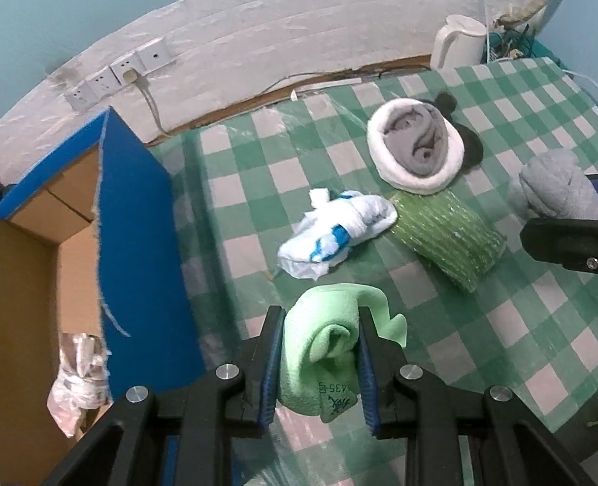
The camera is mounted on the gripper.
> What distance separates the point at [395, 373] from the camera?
3 inches or so.
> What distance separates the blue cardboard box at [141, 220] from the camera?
8 inches or so.
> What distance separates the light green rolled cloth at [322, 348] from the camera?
4 inches or so.
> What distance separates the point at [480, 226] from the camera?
9 inches or so.
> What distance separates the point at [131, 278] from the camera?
6 inches or so.
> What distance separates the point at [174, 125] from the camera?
33 inches or so.
